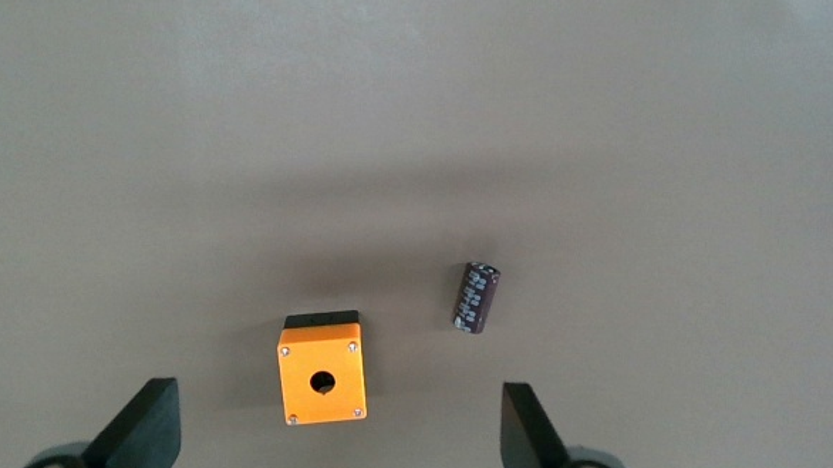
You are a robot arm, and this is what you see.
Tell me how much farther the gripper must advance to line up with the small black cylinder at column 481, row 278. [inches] 13.5 inches
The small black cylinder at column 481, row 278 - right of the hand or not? Yes
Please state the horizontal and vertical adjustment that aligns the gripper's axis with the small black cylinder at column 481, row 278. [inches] 4.2 inches to the right, 2.2 inches down
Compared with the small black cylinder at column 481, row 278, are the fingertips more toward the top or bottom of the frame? Bottom
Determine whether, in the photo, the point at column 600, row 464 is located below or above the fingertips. Below
